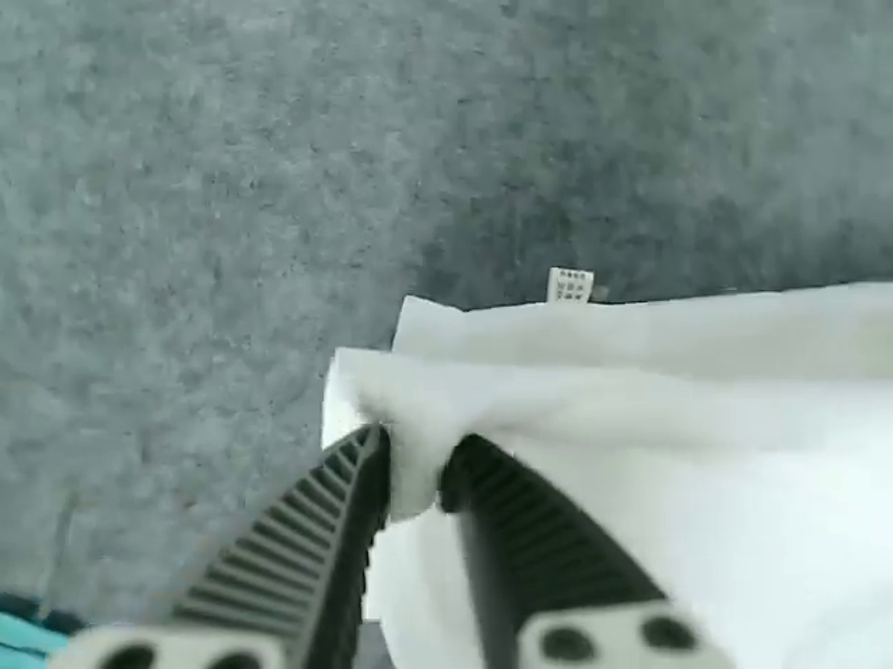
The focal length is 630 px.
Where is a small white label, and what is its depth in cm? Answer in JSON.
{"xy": [568, 285], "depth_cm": 21.5}
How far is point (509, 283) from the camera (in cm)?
21.4
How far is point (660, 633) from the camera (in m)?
0.075
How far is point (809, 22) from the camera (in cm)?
21.8
